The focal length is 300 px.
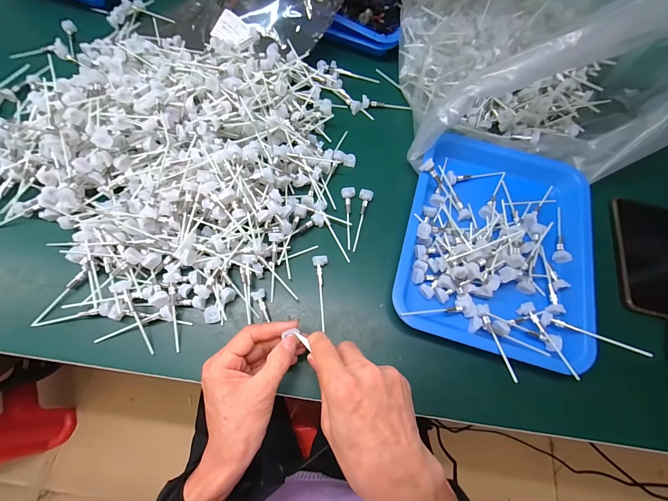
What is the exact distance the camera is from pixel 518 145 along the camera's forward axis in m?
0.443

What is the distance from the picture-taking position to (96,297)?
1.077 ft

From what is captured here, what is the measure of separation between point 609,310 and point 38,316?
2.360ft

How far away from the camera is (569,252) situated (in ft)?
1.236

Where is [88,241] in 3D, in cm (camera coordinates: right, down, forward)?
(-28.6, -1.0, 34.5)

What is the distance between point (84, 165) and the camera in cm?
36.6

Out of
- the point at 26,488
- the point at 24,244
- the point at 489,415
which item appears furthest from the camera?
the point at 26,488

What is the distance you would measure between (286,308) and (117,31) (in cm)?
58.8

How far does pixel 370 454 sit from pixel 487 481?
1046 mm

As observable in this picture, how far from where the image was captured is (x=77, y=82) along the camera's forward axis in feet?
1.313

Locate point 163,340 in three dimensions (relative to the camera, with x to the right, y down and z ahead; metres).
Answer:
(-0.192, 0.101, 0.332)

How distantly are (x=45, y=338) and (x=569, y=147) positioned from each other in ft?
2.387

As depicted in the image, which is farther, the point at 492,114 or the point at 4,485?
the point at 4,485

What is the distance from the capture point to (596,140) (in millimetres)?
458

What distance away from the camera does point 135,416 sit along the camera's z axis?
3.182 ft

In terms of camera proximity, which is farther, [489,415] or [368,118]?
[368,118]

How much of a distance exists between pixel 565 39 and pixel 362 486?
0.463 metres

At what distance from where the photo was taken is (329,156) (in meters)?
0.426

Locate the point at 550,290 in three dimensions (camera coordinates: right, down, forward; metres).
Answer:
(0.265, 0.049, 0.360)

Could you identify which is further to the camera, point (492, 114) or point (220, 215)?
point (492, 114)

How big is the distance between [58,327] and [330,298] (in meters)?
0.311

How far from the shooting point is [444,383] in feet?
1.098

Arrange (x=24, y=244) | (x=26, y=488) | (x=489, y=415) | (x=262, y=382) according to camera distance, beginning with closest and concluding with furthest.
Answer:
(x=262, y=382) < (x=489, y=415) < (x=24, y=244) < (x=26, y=488)
